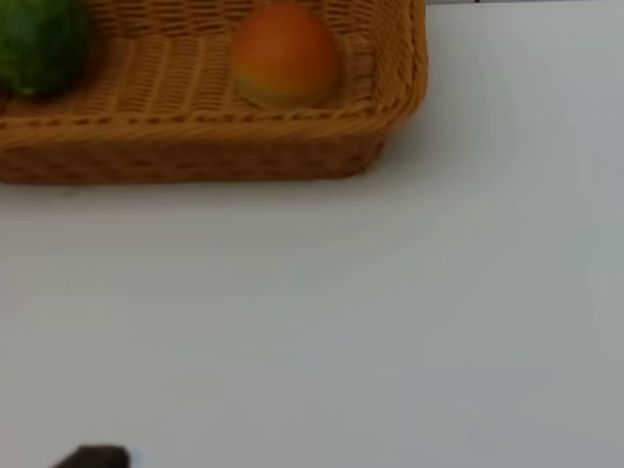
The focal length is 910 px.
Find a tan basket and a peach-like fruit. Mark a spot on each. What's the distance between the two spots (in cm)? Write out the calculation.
Tan basket: pixel (177, 147), depth ≈ 50.3 cm
Peach-like fruit: pixel (285, 52), depth ≈ 54.1 cm
Gap across the image ≈ 8.1 cm
Depth gap = 54.1 - 50.3 = 3.8 cm
Straight-line distance = sqrt(gap across the image^2 + depth gap^2) = sqrt(8.1^2 + 3.8^2) = 8.9 cm
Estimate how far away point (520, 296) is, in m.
0.476
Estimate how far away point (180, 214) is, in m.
0.528
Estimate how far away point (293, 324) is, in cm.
46.8
